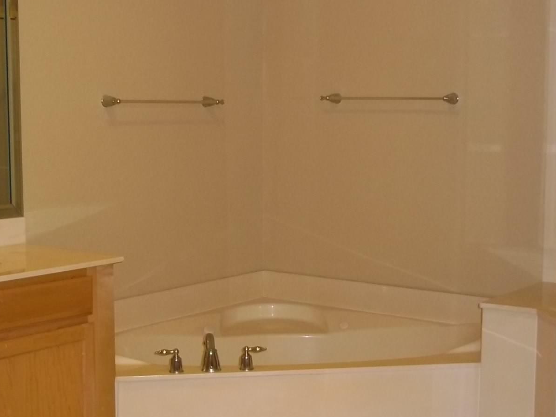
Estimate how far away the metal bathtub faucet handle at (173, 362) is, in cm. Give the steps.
Endpoints: (155, 354), (180, 354)
Actual size ≈ 9.0 cm
Size in the image = 180 − 155 = 25 px
Focal length ≈ 990 px
Distance from the camera = focal length × actual size / size in the image = 990 × 9.0 / 25 = 356.4 cm
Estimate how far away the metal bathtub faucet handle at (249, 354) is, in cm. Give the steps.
Endpoints: (256, 345), (240, 370)
Actual size ≈ 11.0 cm
Size in the image = √((256 − 240)² + (370 − 345)²) = 30 px
Distance from the camera = focal length × actual size / size in the image = 990 × 11.0 / 30 = 363.0 cm
